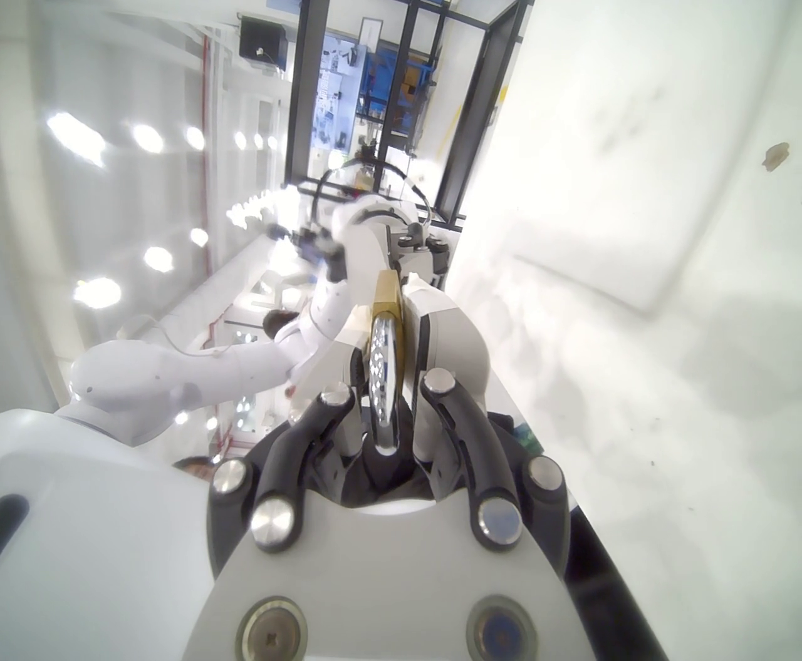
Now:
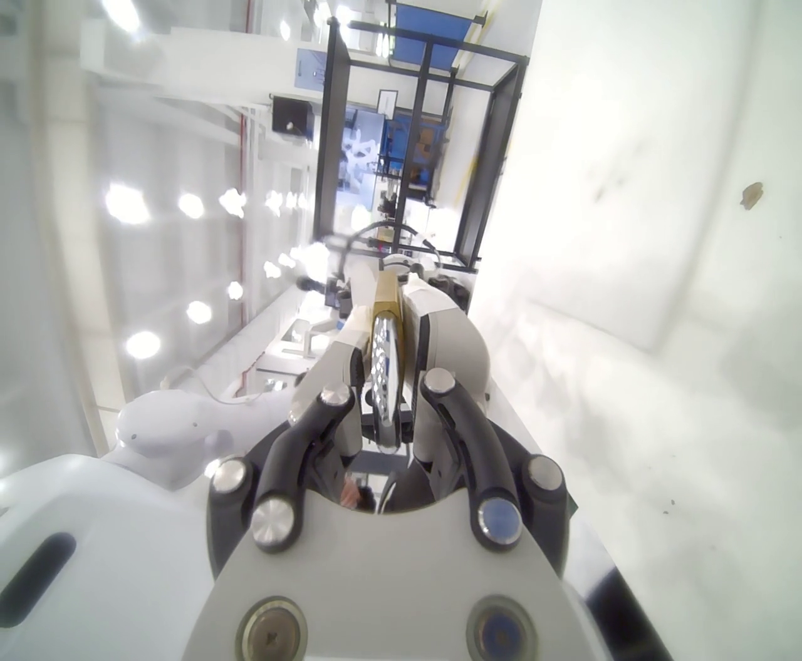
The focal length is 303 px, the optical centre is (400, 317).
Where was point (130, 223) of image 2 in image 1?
[81, 157]
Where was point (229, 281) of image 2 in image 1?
[192, 225]
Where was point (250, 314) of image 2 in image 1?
[216, 263]
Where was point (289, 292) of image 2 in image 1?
[258, 241]
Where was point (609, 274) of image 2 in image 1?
[608, 233]
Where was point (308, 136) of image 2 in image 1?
[280, 65]
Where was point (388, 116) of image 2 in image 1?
[371, 49]
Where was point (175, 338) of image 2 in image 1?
[134, 286]
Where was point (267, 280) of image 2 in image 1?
[233, 227]
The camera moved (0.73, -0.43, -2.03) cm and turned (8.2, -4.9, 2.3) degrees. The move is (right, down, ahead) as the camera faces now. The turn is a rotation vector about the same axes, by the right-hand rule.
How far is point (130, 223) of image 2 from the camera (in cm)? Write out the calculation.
Same point in image 1: (81, 157)
Lens distortion: too large to triangulate
Estimated depth ≈ 353.7 cm
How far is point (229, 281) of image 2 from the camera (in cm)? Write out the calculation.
Same point in image 1: (192, 225)
Lens distortion: small
With the camera's turn undone = (192, 225) rotated by (-8.2, 4.9, -2.3) degrees = (231, 281)
Disparity in x = 231 - 229 = 2 px, too small to triangulate
Estimated depth ≈ 529.8 cm
